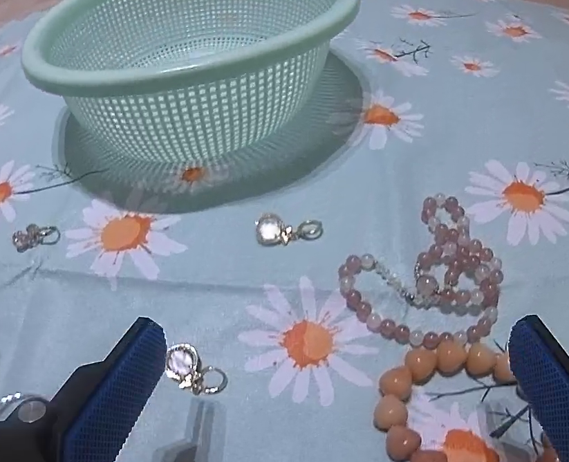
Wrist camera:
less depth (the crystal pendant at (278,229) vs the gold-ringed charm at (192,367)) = gold-ringed charm
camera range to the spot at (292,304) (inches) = 6.8
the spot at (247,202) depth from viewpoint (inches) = 8.2
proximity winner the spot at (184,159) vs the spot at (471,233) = spot at (471,233)
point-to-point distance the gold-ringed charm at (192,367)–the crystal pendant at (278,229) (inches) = 2.9
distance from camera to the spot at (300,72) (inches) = 8.2
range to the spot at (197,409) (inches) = 5.8
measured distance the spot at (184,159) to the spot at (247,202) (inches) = 1.9
